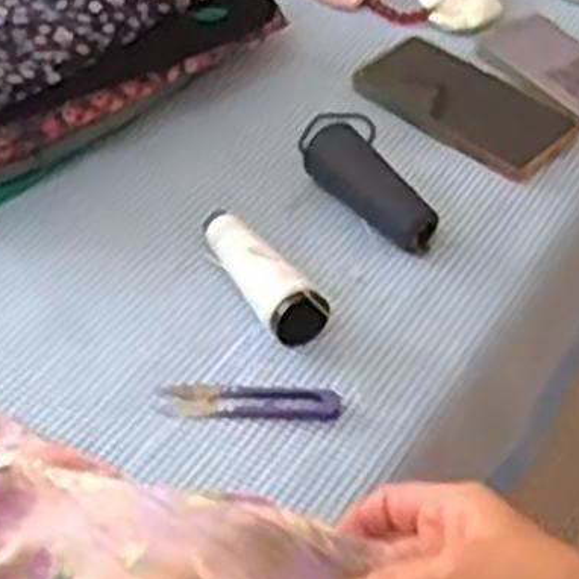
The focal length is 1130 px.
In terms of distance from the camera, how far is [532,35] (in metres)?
0.907

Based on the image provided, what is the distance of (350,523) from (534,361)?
30.2 centimetres

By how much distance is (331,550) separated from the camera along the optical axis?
46.5cm

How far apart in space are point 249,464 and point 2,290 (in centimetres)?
20.0

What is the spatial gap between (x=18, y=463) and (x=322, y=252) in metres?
0.252

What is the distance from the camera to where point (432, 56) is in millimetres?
870

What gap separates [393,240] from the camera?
2.379 ft

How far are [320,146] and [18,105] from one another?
0.651 feet

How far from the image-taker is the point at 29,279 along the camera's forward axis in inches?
27.56

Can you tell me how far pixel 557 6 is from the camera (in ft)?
3.076

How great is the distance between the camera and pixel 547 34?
0.909m

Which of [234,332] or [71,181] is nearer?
[234,332]

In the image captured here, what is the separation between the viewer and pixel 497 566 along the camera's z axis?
0.426m

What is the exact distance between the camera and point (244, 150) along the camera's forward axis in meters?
0.796

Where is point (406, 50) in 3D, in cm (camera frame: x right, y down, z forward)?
(9.2, -18.6, 87.5)

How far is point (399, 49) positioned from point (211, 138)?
0.179m

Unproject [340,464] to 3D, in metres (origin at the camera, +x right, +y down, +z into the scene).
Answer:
(0.028, 0.096, 0.618)

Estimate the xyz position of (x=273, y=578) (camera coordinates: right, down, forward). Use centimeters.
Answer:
(-0.6, 11.9, 46.4)

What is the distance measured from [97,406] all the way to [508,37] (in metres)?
0.476
